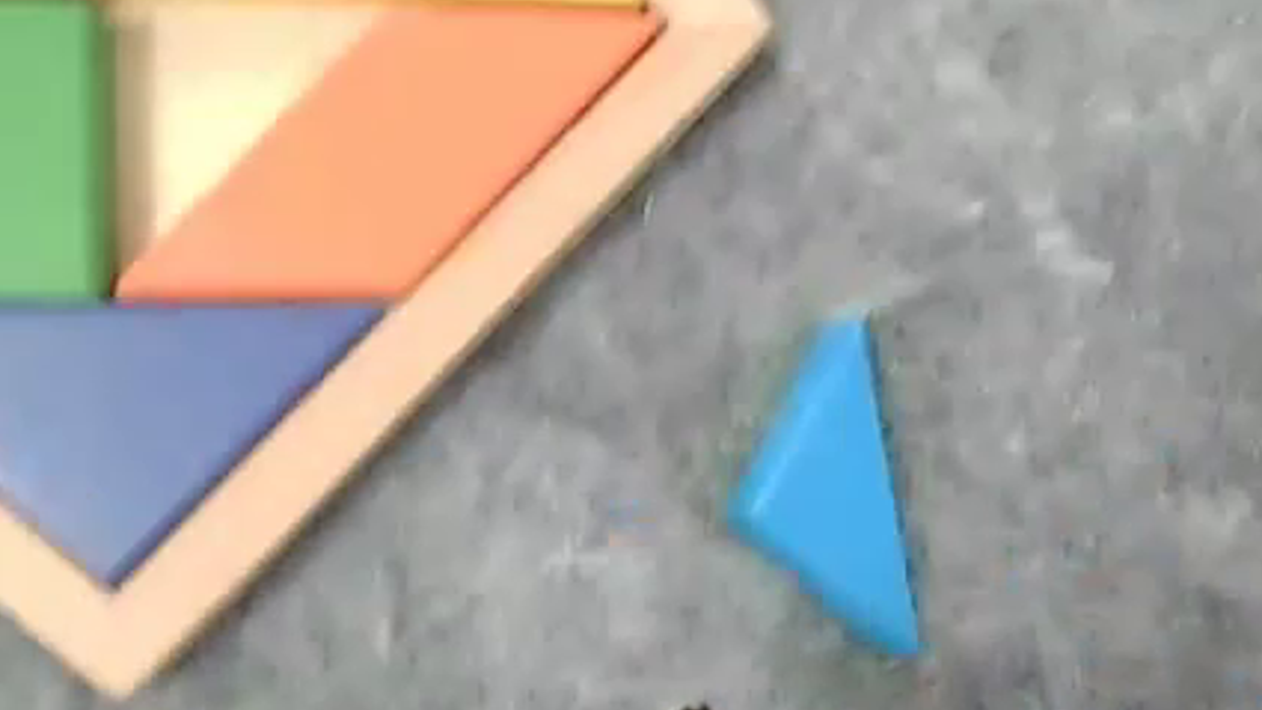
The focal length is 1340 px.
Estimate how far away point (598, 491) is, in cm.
18.6
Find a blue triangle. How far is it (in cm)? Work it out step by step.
Position in the image: (835, 491)
Edges: (729, 509), (893, 481)
Size in pixels = √((893 − 729)² + (509 − 481)²) = 166 px
True size ≈ 2.4 cm
Depth = focal length × true size / size in pixels = 1340 × 2.4 / 166 = 19.4 cm
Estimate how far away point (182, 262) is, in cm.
16.5
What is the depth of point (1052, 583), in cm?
20.0
